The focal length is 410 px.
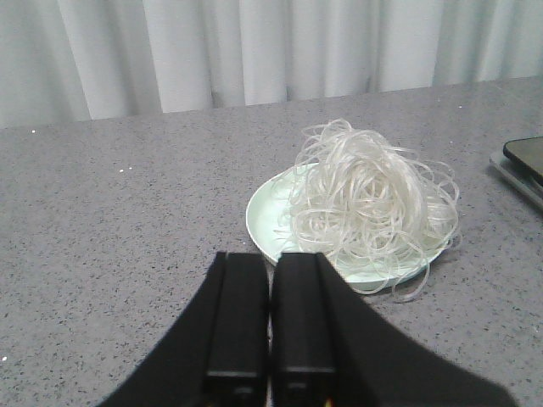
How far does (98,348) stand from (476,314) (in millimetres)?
275

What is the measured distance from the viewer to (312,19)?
2.186 feet

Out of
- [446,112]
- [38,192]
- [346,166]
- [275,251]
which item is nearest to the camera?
[346,166]

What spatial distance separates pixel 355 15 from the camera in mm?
658

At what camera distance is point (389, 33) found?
692mm

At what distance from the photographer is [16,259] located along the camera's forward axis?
0.390m

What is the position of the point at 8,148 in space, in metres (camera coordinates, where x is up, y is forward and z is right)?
(0.051, 0.601, -0.378)

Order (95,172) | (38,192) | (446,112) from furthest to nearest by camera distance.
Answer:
(446,112), (95,172), (38,192)

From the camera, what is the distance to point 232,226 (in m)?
0.414

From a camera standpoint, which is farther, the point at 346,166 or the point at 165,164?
the point at 165,164

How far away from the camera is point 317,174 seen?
369 mm

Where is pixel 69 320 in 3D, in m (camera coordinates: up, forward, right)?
(-0.104, 0.324, -0.156)

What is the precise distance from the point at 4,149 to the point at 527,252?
656 millimetres

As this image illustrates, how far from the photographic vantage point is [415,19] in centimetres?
66.4

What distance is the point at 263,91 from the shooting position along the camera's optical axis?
27.46 inches

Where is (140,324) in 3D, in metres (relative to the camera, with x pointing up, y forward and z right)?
(-0.105, 0.316, -0.099)

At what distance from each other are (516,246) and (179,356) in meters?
0.378

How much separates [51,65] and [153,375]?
72.0 centimetres

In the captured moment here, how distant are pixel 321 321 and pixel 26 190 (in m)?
0.508

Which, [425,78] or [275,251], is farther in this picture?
[425,78]

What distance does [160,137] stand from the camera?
60.5 cm

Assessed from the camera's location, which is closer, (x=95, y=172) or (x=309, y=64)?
(x=95, y=172)

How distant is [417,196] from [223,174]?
0.820ft
